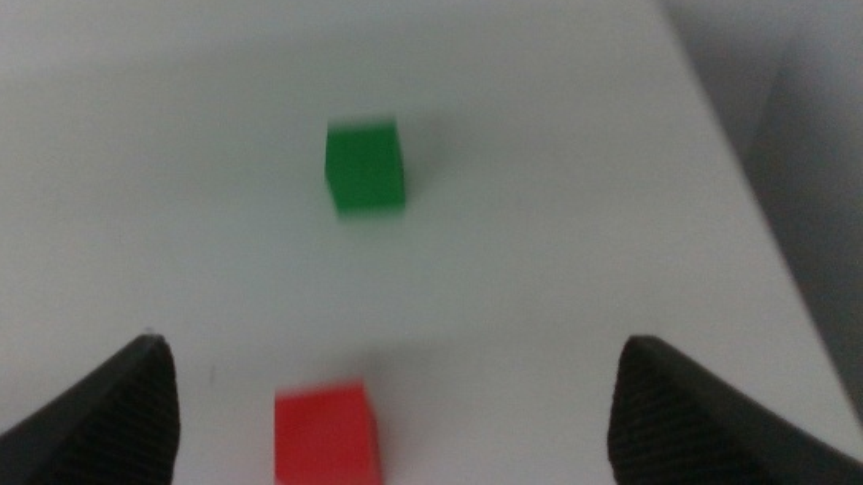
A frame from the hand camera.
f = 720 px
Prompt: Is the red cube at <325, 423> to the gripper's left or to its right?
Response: That's left.

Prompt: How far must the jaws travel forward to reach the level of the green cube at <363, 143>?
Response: It's 388 mm.

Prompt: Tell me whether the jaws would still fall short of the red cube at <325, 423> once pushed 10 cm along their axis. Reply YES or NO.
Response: YES.

